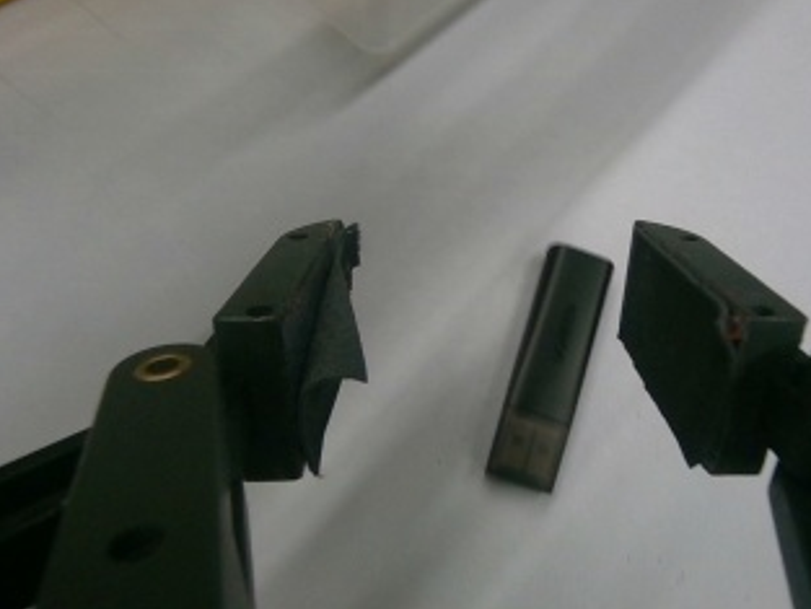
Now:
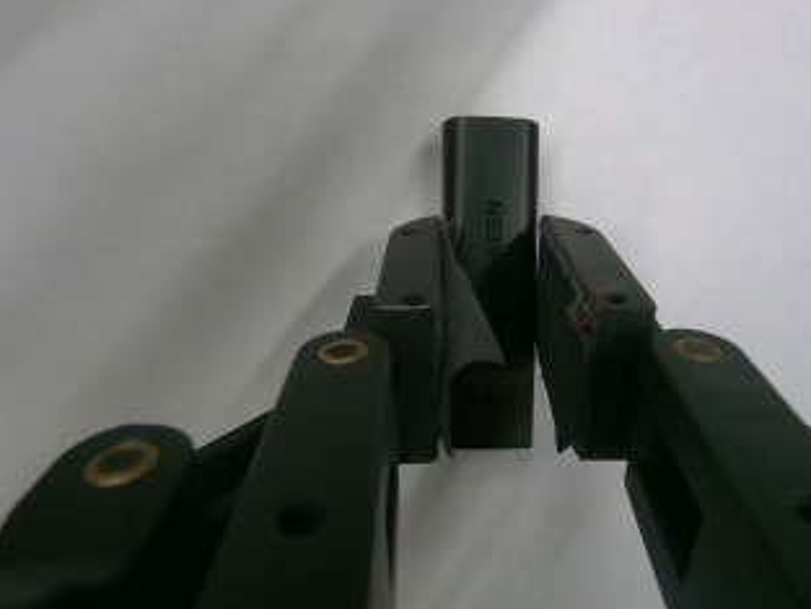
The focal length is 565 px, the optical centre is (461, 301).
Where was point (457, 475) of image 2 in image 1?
[497, 513]
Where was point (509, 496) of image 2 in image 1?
[545, 542]
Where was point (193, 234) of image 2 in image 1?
hidden
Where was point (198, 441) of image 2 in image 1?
hidden
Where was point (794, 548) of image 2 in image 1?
on the gripper
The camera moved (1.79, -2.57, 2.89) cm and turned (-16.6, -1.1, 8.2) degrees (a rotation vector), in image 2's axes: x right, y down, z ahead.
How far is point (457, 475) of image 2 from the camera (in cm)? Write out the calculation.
Match in image 1: (497, 513)
Lens distortion: small
Corrected for the turn = (497, 513) rotated by (16.6, 1.1, -8.2) degrees = (522, 333)
Disparity in y = 333 - 475 = -142 px
Pixels from centre = 333 - 301 = 32 px
Depth = (focal length * move down - pixels from centre * move ahead) / disparity = (565 * (-2.57) - 32 * 2.89) / (-142) = (-1452.05 - 92.48) / (-142) = -1544.53 / (-142) = 10.9 cm
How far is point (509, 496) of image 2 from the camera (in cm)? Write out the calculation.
Match in image 1: (545, 542)
Lens distortion: small
Corrected for the turn = (545, 542) rotated by (16.6, 1.1, -8.2) degrees = (570, 353)
Disparity in y = 353 - 496 = -143 px
Pixels from centre = 353 - 301 = 52 px
Depth = (focal length * move down - pixels from centre * move ahead) / disparity = (565 * (-2.57) - 52 * 2.89) / (-143) = (-1452.05 - 150.28) / (-143) = -1602.33 / (-143) = 11.2 cm
